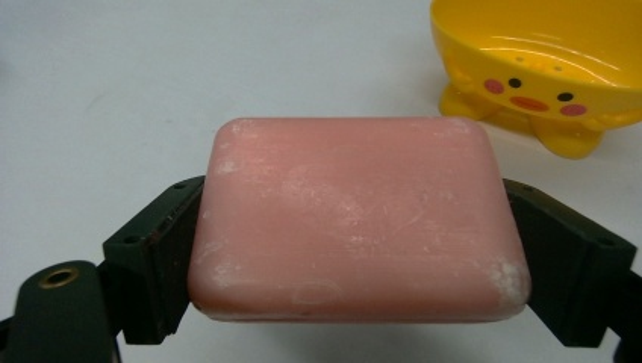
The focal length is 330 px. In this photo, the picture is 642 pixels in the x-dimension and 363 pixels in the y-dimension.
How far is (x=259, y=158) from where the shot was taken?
0.273 ft

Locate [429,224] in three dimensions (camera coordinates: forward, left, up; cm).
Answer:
(7.2, -2.4, -0.9)

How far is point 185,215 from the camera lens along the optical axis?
0.078 m

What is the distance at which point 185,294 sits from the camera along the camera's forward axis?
7.7 centimetres

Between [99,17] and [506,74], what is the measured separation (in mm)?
355

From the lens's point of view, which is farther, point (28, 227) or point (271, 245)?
point (28, 227)

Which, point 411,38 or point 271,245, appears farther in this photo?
point 411,38

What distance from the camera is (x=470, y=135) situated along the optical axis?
3.32 inches

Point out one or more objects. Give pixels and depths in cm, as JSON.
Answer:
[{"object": "pink soap bar", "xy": [356, 218], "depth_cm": 7.4}]

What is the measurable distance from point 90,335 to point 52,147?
0.792ft

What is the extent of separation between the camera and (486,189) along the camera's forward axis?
3.01 inches

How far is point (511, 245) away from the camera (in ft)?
0.229

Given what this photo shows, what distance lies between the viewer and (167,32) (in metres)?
0.285

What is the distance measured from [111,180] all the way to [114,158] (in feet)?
0.061

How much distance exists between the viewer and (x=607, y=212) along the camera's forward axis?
16.5 cm

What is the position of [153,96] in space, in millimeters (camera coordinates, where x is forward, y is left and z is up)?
(245, 124, 65)

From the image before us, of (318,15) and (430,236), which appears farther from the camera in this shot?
(318,15)

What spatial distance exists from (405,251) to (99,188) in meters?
0.208
